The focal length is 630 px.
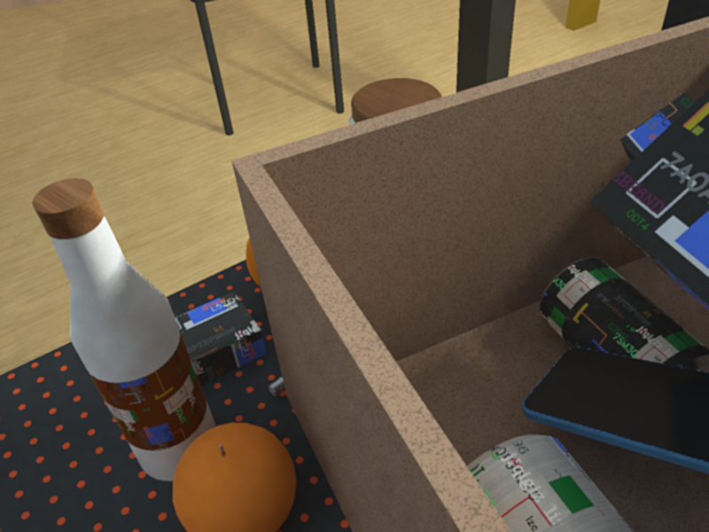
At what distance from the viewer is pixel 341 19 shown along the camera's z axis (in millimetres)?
2764

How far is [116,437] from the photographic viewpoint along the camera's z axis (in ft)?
1.598

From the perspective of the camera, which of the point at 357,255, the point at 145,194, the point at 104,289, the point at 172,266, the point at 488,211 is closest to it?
the point at 104,289

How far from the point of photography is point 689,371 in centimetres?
40.3

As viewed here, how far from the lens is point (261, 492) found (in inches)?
14.95

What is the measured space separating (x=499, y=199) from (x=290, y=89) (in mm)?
1974

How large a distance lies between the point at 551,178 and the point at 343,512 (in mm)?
279

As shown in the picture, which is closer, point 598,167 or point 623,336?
point 623,336

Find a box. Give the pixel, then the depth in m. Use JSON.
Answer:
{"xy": [220, 337], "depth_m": 0.514}

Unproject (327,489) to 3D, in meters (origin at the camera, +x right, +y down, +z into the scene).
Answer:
(-0.019, 0.156, 0.443)

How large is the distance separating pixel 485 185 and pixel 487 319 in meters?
0.144

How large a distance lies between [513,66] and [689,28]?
199.5cm

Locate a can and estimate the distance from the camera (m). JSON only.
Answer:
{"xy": [615, 317], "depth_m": 0.455}

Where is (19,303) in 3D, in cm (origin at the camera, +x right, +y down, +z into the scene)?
(-82.6, 9.3, 156.3)

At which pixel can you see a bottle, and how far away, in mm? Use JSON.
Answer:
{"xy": [124, 332], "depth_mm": 361}

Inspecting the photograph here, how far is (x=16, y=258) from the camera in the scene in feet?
5.561

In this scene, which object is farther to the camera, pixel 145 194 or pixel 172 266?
pixel 145 194

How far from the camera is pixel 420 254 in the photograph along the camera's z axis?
1.488 ft

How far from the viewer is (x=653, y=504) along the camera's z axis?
416mm

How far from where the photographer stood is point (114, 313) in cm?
35.5
